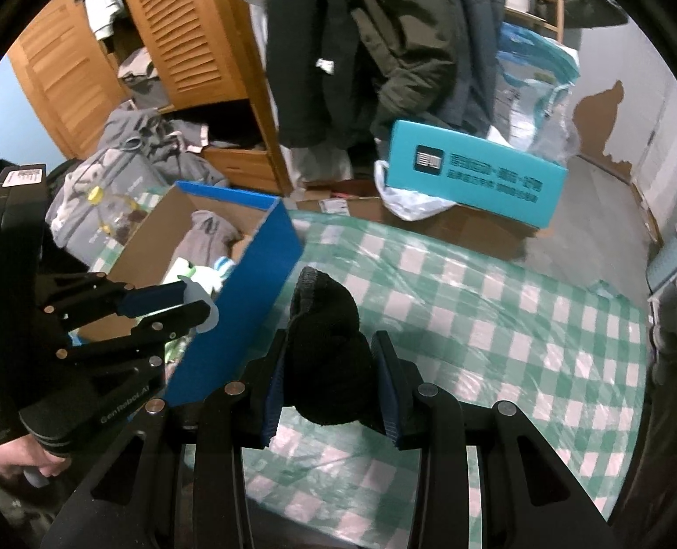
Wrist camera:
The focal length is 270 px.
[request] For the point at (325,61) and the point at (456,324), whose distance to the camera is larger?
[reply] point at (325,61)
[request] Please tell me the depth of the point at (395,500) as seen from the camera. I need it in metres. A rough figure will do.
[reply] 0.22
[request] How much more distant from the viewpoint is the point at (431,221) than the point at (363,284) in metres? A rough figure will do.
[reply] 0.20
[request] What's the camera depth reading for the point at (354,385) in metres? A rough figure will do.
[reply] 0.10
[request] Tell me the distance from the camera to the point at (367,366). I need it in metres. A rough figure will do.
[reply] 0.10
